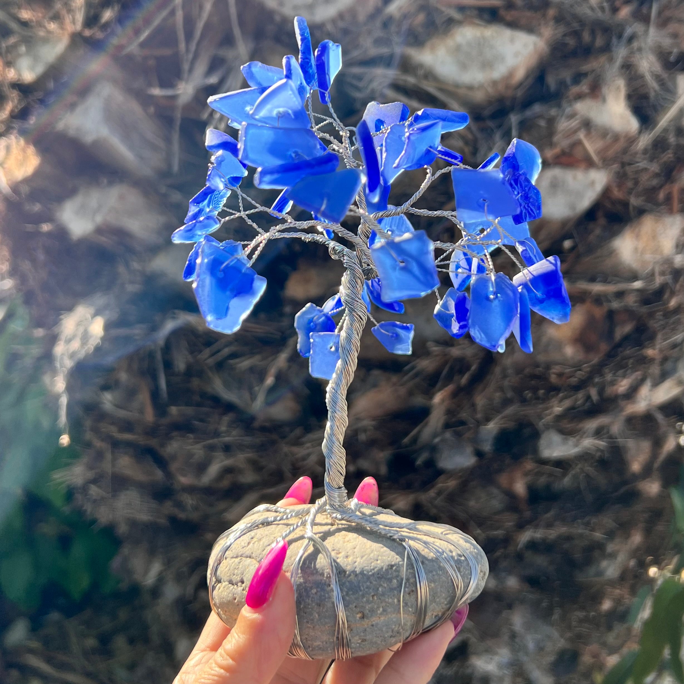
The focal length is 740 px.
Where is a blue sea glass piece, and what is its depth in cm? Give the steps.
Pixel: (226, 285)
Opposite edges: (220, 244), (231, 332)
Span in pixels = sqrt((231 - 220)^2 + (332 - 244)^2) = 89 px
Physical span ≈ 2.8 cm
Distance from the camera = focal length * physical span / span in pixels = 740 * 2.8 / 89 = 23.3 cm
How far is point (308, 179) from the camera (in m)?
0.21
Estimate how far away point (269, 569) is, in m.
0.23
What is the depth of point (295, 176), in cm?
21.2
